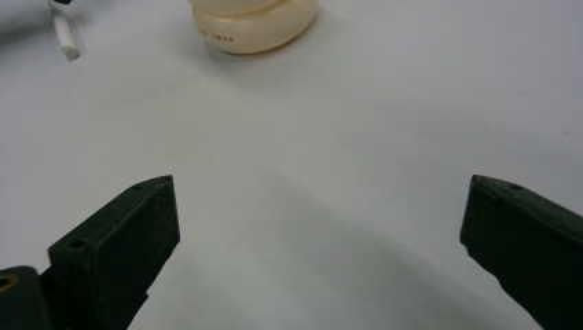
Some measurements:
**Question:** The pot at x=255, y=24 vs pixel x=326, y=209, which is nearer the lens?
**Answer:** Pixel x=326, y=209.

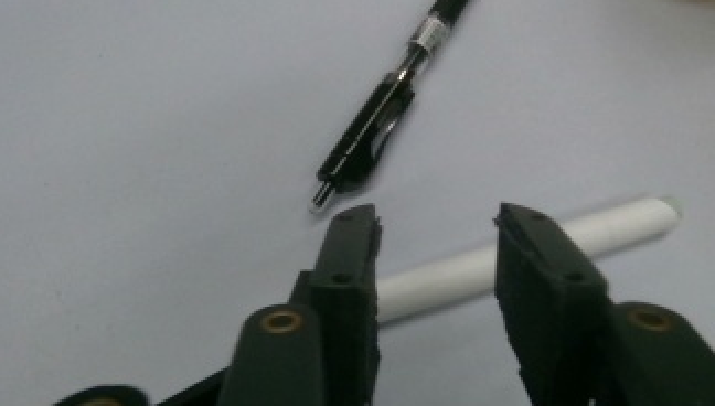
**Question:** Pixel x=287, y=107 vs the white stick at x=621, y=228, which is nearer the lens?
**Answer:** The white stick at x=621, y=228.

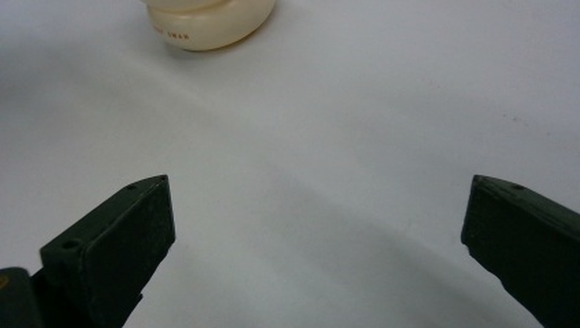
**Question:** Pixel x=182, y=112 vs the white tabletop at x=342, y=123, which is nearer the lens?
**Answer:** The white tabletop at x=342, y=123.

